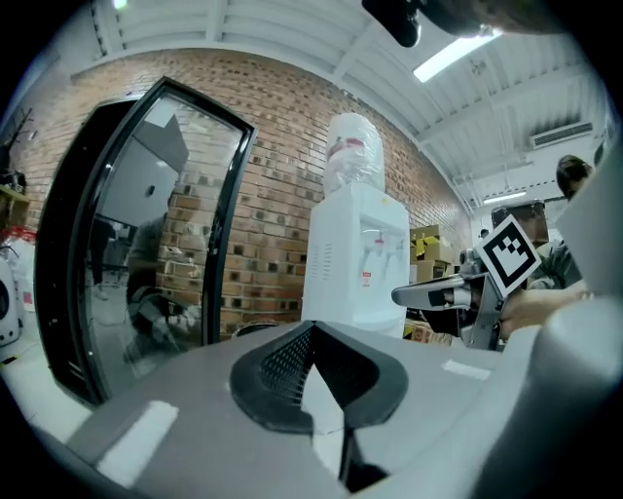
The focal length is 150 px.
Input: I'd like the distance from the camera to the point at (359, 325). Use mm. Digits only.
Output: 346
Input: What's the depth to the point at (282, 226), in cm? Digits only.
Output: 72.0
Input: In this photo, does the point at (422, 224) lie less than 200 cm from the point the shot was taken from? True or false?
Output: True.
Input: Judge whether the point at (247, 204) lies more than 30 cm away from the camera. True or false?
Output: True.
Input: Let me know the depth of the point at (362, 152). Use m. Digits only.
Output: 0.487
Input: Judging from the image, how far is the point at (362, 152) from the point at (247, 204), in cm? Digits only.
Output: 54.9
